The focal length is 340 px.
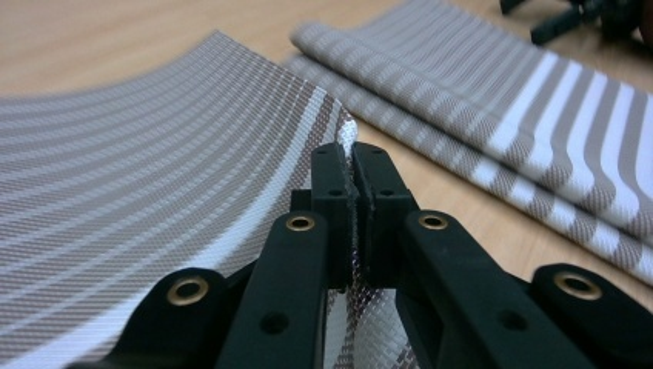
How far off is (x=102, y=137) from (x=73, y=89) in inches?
2.10

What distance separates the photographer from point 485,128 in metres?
0.198

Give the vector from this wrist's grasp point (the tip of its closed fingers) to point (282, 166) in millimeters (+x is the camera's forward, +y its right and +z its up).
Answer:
(86, -30, 6)

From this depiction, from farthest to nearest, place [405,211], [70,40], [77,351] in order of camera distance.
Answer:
[70,40] > [77,351] > [405,211]

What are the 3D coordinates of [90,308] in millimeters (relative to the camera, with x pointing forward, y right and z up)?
(137, -98, -51)

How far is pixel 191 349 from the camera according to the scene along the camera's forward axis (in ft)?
0.160

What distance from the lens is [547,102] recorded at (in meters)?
0.273

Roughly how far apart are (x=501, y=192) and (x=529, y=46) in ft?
0.760

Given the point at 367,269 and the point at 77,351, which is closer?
the point at 367,269

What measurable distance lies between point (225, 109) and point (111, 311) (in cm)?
13.6

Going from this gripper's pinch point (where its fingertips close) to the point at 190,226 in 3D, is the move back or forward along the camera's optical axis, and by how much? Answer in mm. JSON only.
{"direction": "forward", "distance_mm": 59}

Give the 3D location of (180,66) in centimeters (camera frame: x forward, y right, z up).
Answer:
(24.8, -10.9, 8.8)

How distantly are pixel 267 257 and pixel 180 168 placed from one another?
14.4cm

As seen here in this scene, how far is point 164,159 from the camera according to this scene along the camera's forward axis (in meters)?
0.191

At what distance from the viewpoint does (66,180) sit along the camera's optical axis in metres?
0.173

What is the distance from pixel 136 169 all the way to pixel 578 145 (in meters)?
0.292

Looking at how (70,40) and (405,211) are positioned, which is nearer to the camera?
(405,211)

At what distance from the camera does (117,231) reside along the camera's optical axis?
0.523ft

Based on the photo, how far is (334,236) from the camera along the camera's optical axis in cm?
8.7

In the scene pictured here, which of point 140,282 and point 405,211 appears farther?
point 140,282

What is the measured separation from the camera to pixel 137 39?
263 mm

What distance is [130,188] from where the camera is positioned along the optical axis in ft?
0.576

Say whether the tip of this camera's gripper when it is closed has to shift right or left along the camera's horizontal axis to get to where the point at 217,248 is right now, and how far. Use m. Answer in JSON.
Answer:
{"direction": "left", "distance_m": 0.057}

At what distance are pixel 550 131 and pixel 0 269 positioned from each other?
330 millimetres

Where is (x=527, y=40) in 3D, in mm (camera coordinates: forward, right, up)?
(355, 215, 154)

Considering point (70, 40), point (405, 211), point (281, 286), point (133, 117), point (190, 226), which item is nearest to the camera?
point (281, 286)

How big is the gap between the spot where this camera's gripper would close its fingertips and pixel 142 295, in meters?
0.105
